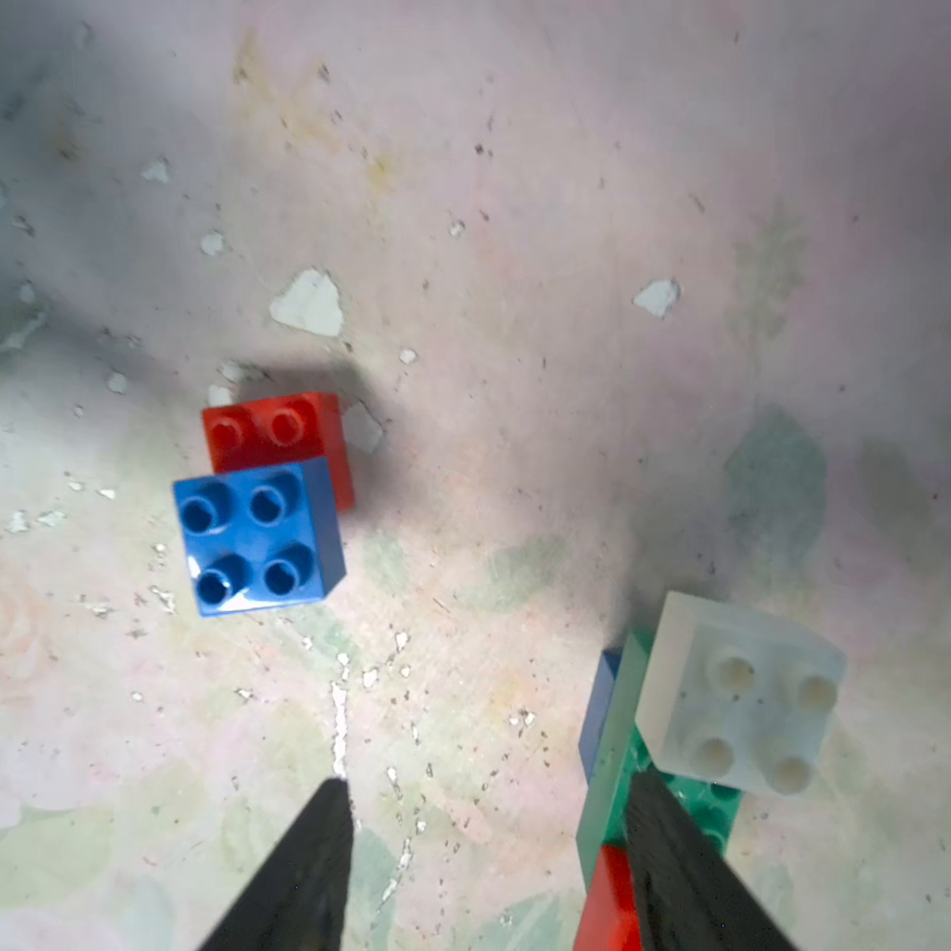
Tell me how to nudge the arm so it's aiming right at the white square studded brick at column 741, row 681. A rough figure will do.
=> Right: 0.05 m / up: 0.01 m.
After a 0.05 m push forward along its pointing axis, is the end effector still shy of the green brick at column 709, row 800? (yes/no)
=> No.
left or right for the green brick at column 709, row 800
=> Right.
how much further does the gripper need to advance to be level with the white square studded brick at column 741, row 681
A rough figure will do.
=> 0.02 m.
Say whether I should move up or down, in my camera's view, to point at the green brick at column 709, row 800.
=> Down.
